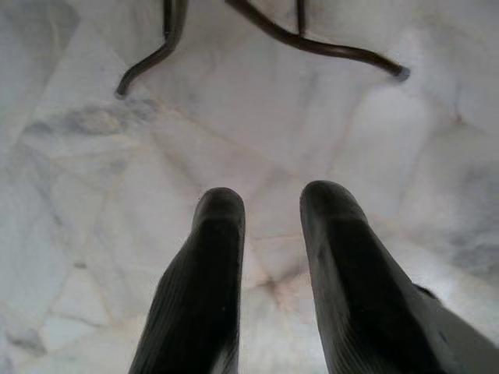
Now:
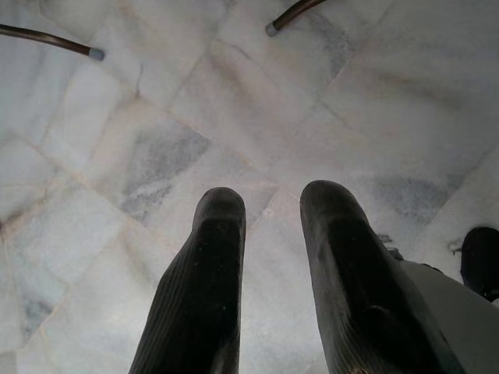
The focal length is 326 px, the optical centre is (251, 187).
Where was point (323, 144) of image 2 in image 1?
hidden
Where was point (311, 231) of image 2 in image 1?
on the gripper
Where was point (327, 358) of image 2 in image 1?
on the gripper
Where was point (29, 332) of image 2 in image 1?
out of view
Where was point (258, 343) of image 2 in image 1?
out of view
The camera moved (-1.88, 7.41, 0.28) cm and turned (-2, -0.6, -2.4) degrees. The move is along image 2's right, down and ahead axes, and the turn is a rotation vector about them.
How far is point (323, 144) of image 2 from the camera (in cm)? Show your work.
Match in image 1: hidden, so can't triangulate
Depth by eye ≈ 66.3 cm
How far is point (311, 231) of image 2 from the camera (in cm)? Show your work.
Match in image 1: it moves with the camera, so can't triangulate
Depth by eye ≈ 8.4 cm
